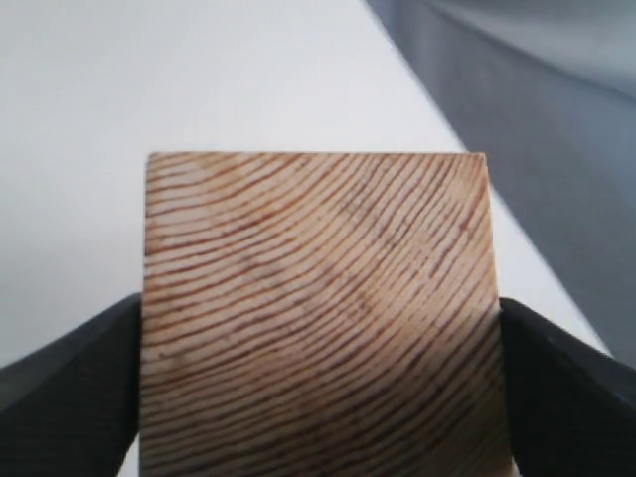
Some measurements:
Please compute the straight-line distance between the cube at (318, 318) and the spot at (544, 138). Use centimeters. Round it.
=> approximately 105cm
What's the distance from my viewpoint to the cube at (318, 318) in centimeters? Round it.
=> approximately 10cm
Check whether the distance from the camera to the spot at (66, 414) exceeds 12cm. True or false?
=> false
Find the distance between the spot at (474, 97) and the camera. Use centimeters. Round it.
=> approximately 112cm
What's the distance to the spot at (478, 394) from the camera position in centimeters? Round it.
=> approximately 10cm
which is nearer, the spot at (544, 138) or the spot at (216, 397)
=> the spot at (216, 397)
